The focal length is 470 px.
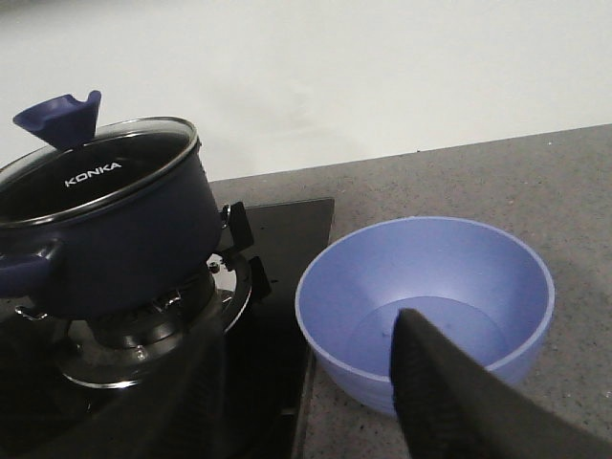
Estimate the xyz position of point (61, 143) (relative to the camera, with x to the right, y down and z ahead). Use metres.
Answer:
(-0.186, -0.057, 0.355)

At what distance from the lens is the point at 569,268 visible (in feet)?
1.218

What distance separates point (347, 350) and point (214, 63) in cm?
40.9

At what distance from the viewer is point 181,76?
0.588 metres

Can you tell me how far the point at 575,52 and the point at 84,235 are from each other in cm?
55.4

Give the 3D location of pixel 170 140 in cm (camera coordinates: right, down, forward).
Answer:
(-10.9, -6.2, 36.9)

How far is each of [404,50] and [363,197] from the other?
0.183 metres

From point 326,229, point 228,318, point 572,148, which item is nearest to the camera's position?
point 228,318

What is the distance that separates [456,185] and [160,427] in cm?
49.0

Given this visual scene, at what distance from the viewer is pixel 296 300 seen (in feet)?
0.957

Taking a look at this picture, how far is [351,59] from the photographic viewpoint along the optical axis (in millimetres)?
566

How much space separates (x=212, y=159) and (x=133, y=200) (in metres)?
0.351

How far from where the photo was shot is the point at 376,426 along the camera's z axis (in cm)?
29.1

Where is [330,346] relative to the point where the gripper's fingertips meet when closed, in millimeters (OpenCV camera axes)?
(13, 51, 189)

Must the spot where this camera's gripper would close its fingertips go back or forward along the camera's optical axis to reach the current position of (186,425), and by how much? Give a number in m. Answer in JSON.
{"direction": "back", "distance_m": 0.034}

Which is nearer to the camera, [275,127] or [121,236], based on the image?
[121,236]

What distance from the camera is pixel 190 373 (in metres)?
0.086

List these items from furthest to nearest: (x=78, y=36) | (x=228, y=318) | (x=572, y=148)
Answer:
(x=78, y=36) → (x=572, y=148) → (x=228, y=318)

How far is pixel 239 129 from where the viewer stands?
620 millimetres

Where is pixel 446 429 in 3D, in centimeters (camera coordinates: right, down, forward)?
(2.3, 3.6, 8.0)

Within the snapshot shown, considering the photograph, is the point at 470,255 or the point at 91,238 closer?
the point at 91,238

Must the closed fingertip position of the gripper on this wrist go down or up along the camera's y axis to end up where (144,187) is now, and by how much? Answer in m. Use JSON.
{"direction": "up", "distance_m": 0.053}

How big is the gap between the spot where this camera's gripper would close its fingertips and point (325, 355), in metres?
0.140

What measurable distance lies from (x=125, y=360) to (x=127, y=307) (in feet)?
0.206

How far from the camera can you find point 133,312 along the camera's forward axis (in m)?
0.363

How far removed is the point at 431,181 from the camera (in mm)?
535

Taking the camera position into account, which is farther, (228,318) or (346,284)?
(228,318)
